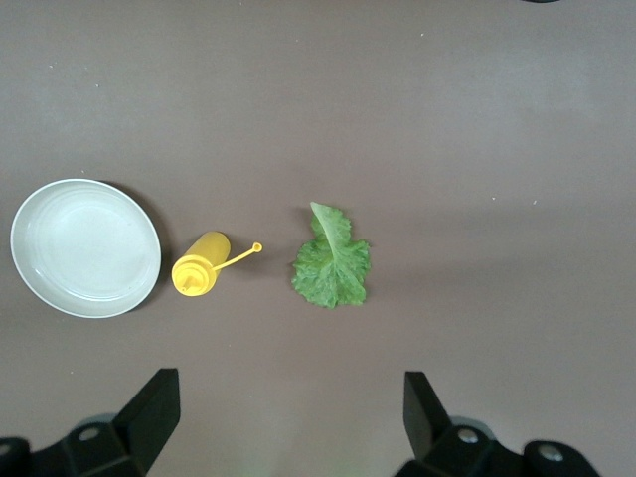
Q: Scanning the picture right to left like Arabic text, which would you reach first, the lettuce leaf at (332, 263) or the yellow squeeze bottle at (197, 268)?
A: the lettuce leaf
Q: With x growing to the right, is centre_x minus the yellow squeeze bottle at (197, 268)'s x less than zero?
A: no
